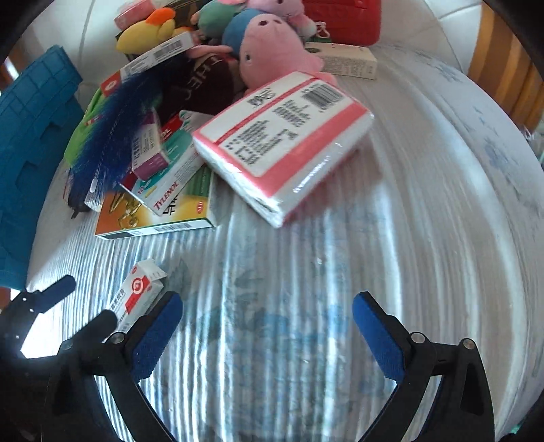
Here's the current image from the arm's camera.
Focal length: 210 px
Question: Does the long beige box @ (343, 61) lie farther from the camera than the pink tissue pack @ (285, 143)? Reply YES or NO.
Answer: YES

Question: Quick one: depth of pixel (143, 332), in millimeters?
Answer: ~71 mm

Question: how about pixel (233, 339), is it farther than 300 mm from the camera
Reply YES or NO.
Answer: NO

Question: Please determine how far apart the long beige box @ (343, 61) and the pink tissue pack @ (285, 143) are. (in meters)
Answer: ~0.234 m

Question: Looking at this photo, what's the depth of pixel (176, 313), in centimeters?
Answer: ~10.2 cm

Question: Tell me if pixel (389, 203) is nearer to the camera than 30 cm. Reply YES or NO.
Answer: YES

